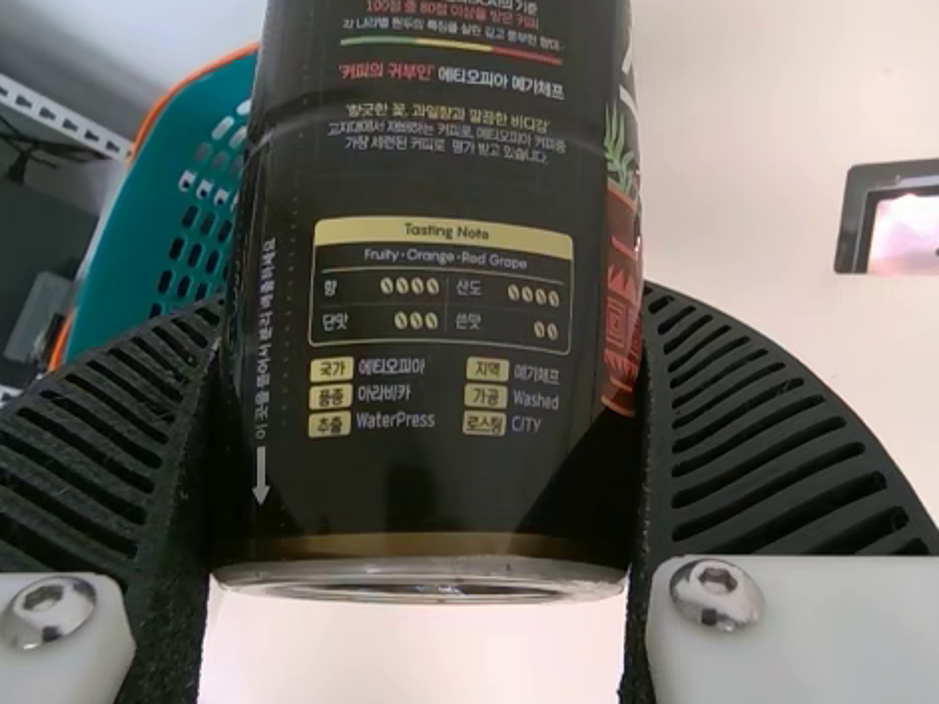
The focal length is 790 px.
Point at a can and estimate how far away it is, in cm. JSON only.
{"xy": [429, 363], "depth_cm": 8.8}
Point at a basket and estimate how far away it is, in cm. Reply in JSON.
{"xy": [162, 250], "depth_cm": 73.5}
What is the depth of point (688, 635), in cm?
6.0
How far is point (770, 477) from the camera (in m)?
0.08
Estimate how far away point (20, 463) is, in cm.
8.2
